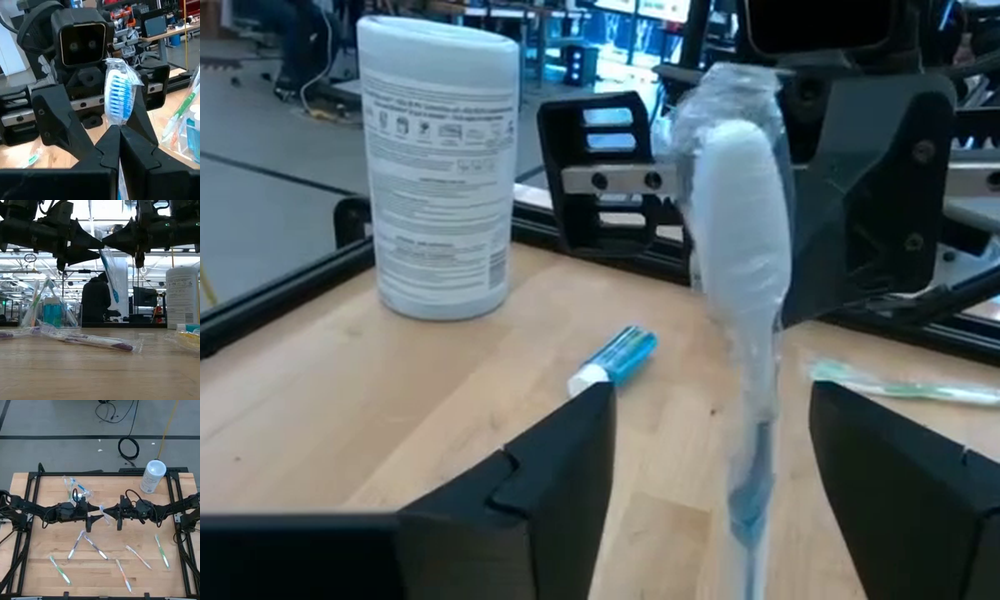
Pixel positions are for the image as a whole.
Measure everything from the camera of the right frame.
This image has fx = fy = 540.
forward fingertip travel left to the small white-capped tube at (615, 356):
266 millimeters
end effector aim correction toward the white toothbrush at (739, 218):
3 millimeters to the right, 38 millimeters up
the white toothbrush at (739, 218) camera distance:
88 millimeters
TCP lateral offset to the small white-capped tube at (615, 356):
45 millimeters to the left
